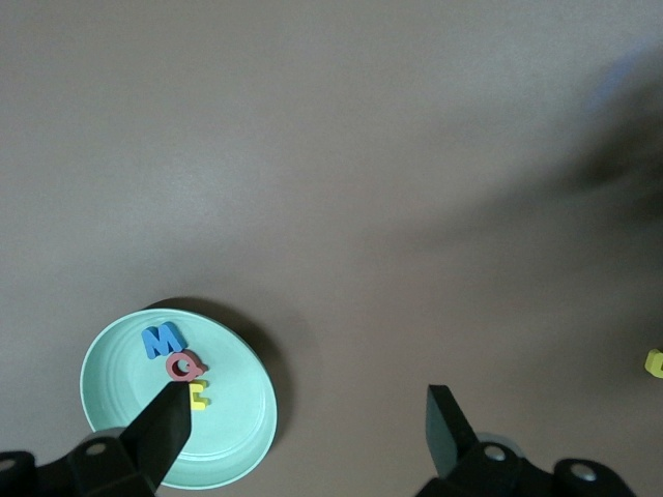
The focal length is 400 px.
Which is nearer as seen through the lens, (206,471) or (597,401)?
(597,401)

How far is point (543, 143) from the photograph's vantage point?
0.328m

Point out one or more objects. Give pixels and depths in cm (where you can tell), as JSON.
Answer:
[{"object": "pale mint green plate", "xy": [226, 435], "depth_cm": 41.5}, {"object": "red-pink letter", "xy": [186, 367], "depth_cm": 39.5}, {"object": "yellow letter", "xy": [194, 393]}]

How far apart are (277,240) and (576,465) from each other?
299 millimetres

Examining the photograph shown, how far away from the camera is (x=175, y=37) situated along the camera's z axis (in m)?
0.334

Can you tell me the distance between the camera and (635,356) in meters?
0.364

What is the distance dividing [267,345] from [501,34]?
0.337 m

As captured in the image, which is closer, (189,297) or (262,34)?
(262,34)

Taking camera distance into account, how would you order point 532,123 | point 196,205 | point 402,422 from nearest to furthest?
1. point 532,123
2. point 196,205
3. point 402,422

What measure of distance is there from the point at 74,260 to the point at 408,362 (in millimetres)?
341

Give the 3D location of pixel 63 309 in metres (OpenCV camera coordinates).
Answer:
(-0.275, 0.057, 0.404)

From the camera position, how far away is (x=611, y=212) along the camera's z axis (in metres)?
0.336

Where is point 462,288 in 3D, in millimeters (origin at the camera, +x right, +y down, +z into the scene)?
(115, 32, 363)

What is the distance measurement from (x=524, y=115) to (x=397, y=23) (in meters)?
0.127

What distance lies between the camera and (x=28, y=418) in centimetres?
44.0

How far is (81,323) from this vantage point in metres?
0.406

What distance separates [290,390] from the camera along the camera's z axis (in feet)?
1.319

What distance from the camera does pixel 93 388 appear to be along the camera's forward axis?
0.402 m
